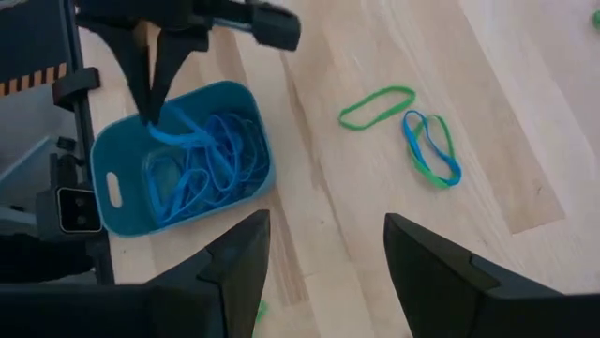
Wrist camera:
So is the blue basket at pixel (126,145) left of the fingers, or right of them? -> In the photo, the blue basket is found to the left of the gripper.
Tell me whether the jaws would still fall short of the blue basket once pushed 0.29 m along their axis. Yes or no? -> no
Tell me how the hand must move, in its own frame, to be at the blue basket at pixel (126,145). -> The fingertips will meet the blue basket at pixel (126,145) after a gripper-frame move of 0.176 m left, 0.022 m down and 0.179 m forward.
